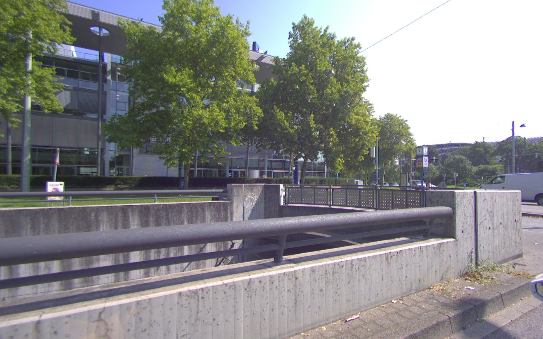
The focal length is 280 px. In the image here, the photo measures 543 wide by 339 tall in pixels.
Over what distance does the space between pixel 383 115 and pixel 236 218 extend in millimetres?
56074

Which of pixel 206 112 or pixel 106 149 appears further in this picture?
pixel 106 149

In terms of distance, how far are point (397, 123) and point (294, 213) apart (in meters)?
54.9

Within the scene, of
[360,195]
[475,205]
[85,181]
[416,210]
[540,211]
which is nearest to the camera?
[416,210]

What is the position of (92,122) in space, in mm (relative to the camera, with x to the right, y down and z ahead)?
(-24382, -6392, 37471)

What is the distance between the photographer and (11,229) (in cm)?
727

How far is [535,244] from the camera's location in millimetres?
5340

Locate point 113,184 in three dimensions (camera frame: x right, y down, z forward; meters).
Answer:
(-15.72, 1.18, 27.39)

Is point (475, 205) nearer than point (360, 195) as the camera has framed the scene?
No

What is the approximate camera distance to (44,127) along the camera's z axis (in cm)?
3482

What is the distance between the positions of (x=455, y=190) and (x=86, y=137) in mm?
42717

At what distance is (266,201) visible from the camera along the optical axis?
434 inches

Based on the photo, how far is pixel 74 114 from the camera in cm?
3641

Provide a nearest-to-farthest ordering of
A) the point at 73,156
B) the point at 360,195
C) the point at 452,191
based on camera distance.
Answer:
the point at 452,191
the point at 360,195
the point at 73,156

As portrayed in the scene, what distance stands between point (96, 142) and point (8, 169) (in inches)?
326

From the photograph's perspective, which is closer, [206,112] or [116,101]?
[206,112]

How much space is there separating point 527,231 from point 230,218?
8542mm

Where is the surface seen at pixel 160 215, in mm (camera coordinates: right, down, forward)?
(-3693, 1372, 9110)

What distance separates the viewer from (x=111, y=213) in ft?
27.4

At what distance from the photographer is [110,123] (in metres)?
19.3

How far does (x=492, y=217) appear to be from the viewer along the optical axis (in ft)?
32.7

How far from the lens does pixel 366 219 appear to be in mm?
8910

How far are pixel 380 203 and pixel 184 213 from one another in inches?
253
